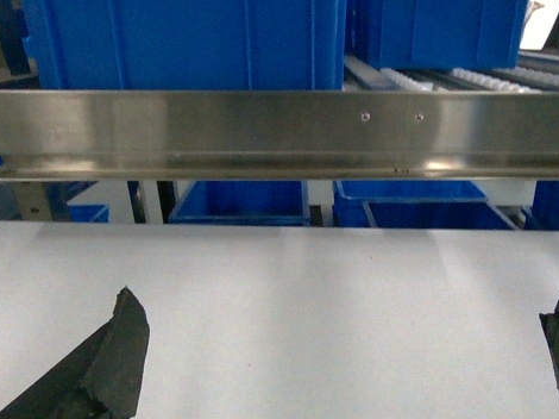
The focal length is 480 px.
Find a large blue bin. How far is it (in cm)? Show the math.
Position in the image: (178, 6)
Edge pixels: (24, 7), (345, 7)
Size in pixels = 345 - 24 = 321 px
True size ≈ 33.0 cm
Depth = focal length × true size / size in pixels = 480 × 33.0 / 321 = 49.3 cm
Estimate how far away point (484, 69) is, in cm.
105.0
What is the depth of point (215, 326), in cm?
46.4
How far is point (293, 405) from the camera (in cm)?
38.3
